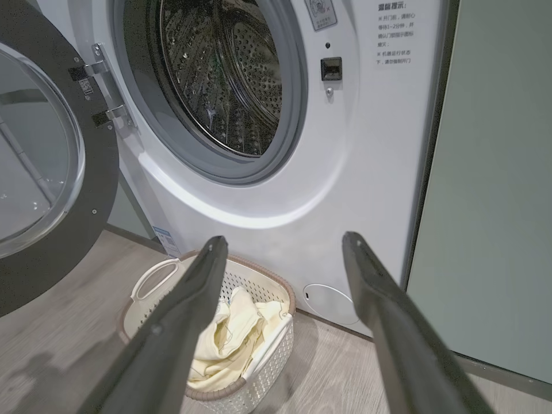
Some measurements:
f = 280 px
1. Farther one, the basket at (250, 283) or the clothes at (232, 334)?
the basket
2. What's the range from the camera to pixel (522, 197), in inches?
about 9.7in
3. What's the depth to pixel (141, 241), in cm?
about 94.8cm
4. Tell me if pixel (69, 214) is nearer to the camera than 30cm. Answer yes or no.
no
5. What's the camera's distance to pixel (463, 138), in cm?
about 24.5cm
